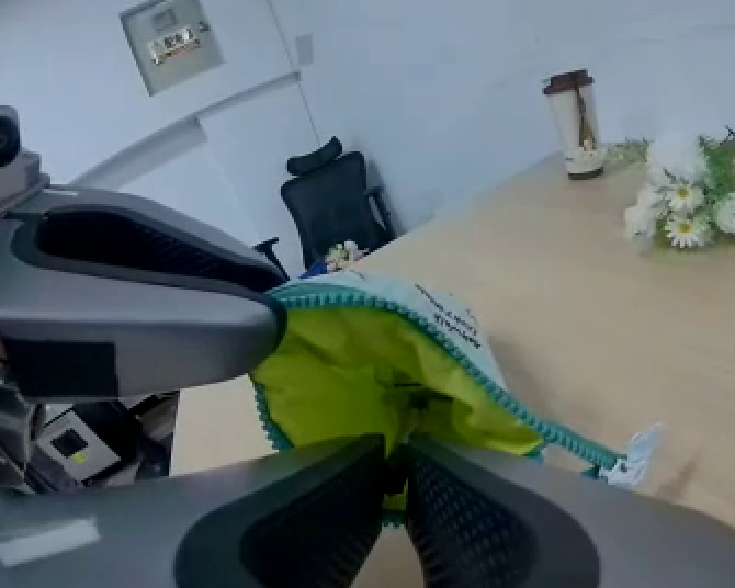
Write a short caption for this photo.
Robot grippers at work on an open zippered pouch in an office.
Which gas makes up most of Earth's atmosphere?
Nitrogen makes up most of Earth's atmosphere.
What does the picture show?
Gray and black grippers are around an open pouch with a yellow-green lining at a light wooden table, with flowers, a lidded cup and a black office chair further back.
farther from camera: the surface at (367, 119) or the point at pixel (391, 490)?
The surface at (367, 119).
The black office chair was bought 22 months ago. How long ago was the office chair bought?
The office chair was bought 22 months ago.
I'd like to know which is nearer the camera: the surface at (200, 29) or the surface at (584, 295).
The surface at (584, 295).
Estimate the true distance between the surface at (286, 389) and the point at pixel (391, 490).
50 millimetres.
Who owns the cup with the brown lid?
The photo doesn't show who owns the cup.
